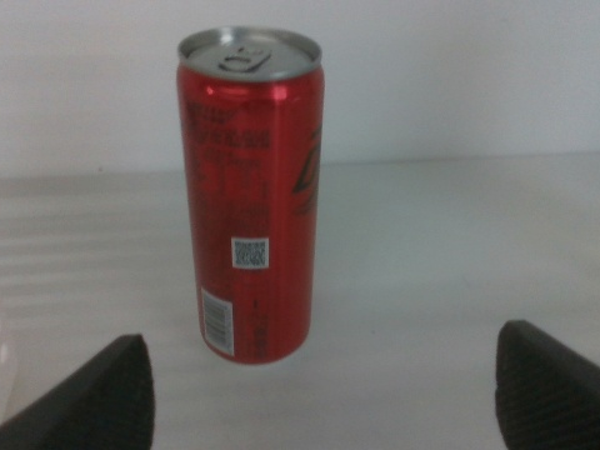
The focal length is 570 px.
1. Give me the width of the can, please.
about 5.2 cm
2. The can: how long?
about 14.8 cm
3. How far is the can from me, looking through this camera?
about 18.3 cm
